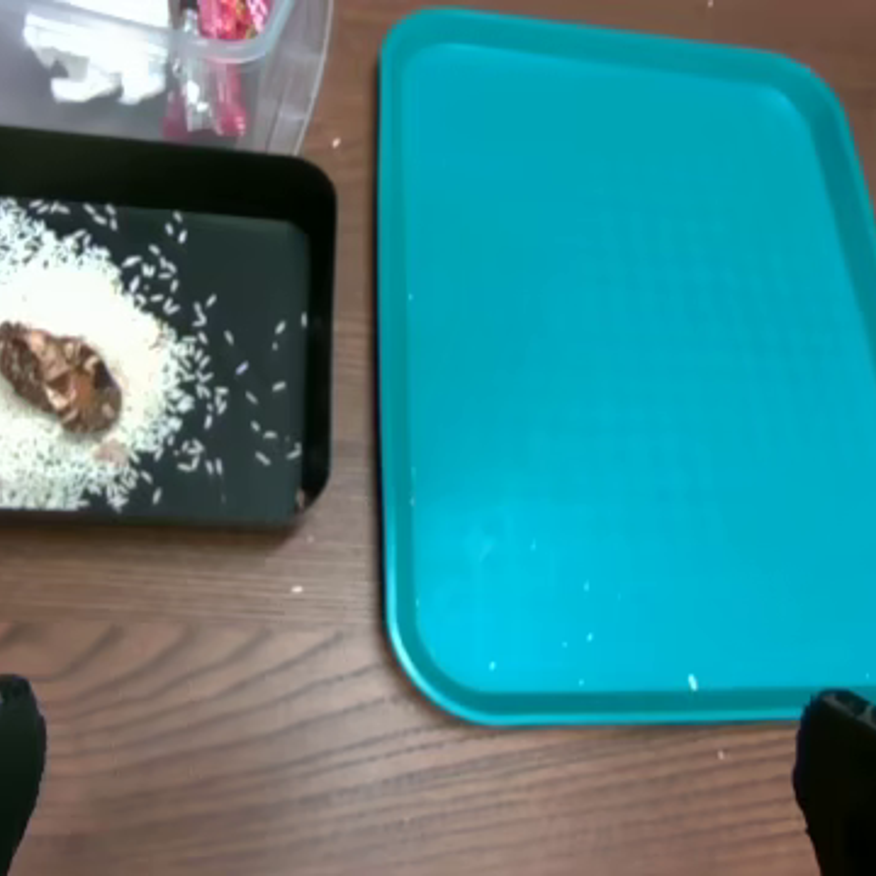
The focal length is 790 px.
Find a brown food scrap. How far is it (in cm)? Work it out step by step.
Location: (57, 373)
Opposite edges: (35, 404), (81, 338)
Size in pixels = √((81 - 35)² + (404 - 338)²) = 80 px
Physical size ≈ 3.5 cm
Distance from the camera = focal length × physical size / size in pixels = 790 × 3.5 / 80 = 34.6 cm
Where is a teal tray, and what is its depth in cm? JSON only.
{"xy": [677, 556], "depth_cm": 38.8}
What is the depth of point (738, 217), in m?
0.479
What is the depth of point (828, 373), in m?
0.448
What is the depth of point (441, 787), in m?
0.331
